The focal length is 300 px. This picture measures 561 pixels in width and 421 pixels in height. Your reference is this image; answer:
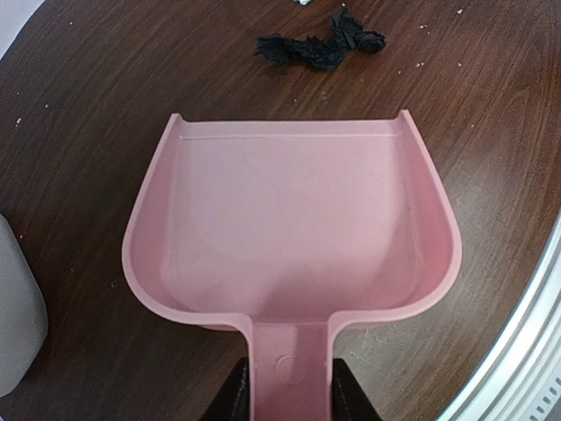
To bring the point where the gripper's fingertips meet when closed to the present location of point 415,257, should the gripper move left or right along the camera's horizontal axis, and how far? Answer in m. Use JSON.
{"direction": "right", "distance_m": 0.059}

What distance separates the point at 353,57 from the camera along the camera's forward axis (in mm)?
214

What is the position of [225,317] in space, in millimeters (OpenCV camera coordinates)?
(-19, 30, 87)

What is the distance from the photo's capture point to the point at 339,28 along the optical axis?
0.21m

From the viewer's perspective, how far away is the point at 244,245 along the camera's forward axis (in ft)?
0.45

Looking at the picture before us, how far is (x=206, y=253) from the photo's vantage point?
0.14m

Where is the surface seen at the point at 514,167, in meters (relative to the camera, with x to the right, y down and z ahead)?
(0.192, -0.044, 0.197)

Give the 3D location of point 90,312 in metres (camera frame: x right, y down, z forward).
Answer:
(-0.173, 0.081, 0.211)

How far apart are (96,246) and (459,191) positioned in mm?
298

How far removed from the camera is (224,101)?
21.8 centimetres

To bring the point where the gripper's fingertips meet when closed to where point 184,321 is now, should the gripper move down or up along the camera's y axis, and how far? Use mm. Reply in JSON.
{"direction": "up", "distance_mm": 20}

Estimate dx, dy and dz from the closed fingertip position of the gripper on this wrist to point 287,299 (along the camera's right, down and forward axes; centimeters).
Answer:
(-0.1, -1.8, 3.3)

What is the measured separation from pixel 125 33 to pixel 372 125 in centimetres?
26.9

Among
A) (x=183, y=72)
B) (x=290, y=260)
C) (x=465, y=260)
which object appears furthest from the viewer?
(x=183, y=72)

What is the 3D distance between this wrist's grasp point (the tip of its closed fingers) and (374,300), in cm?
5.2

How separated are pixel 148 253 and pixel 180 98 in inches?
6.13

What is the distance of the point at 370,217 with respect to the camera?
5.59 inches

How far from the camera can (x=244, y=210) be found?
144 millimetres

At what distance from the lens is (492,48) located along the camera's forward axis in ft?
0.68

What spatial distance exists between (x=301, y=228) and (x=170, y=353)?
154mm

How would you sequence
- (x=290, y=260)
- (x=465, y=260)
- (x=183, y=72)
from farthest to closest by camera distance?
(x=183, y=72) → (x=465, y=260) → (x=290, y=260)

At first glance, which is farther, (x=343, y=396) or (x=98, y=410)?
(x=98, y=410)

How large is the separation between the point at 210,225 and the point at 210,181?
26 millimetres

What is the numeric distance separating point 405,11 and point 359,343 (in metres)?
0.29

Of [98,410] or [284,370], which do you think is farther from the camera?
[98,410]

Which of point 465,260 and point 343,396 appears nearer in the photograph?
point 343,396

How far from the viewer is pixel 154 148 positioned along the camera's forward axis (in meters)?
0.22
